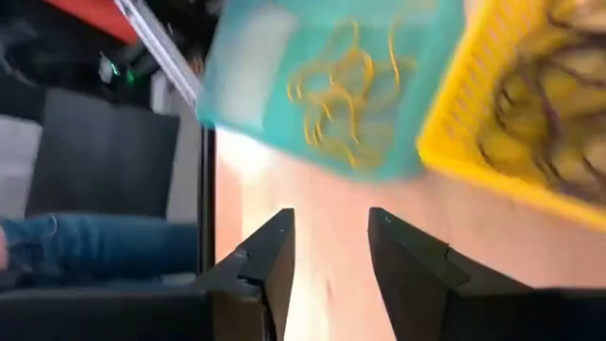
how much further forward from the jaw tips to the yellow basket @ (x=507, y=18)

Approximately 66 millimetres.

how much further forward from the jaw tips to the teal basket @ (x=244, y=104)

Approximately 200 millimetres.

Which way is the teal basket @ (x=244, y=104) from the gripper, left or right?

Left, judging by the image.

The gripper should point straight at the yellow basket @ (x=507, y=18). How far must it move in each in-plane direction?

87 millimetres right and 73 millimetres up should do it.

